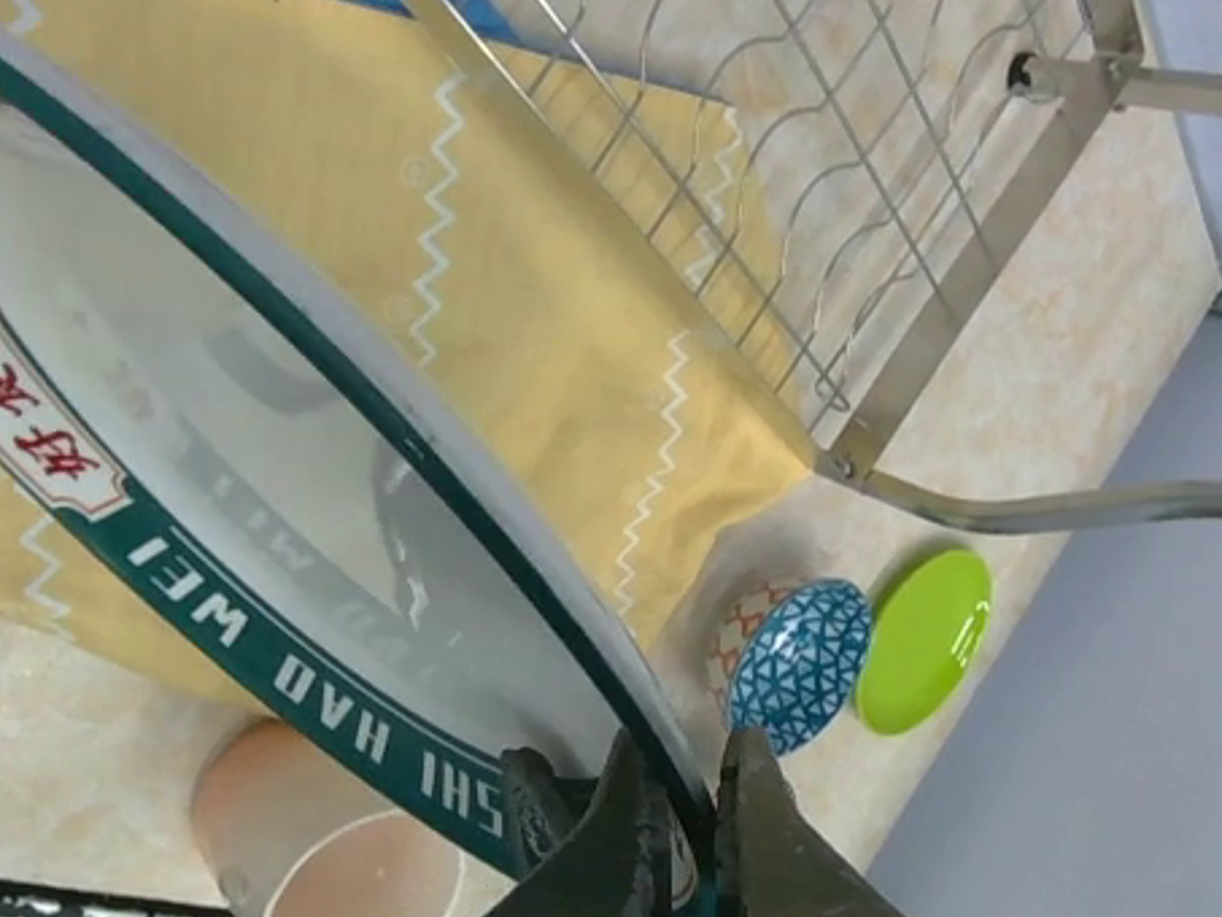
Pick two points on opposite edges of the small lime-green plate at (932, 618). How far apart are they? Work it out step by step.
True span ≈ 14.5 cm
Opposite edges: (876, 728), (964, 552)
Span in pixels = √((964 − 876)² + (728 − 552)²) = 197 px
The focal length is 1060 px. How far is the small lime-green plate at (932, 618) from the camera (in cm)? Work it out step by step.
Distance from the camera = focal length × true span ÷ span in pixels = 1060 × 14.5 ÷ 197 = 78.0 cm
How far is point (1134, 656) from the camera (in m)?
0.893
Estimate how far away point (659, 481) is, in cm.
52.6
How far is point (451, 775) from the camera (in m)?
0.217
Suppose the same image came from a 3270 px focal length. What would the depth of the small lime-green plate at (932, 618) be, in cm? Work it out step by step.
Distance from the camera = focal length × true span ÷ span in pixels = 3270 × 14.5 ÷ 197 = 240.7 cm
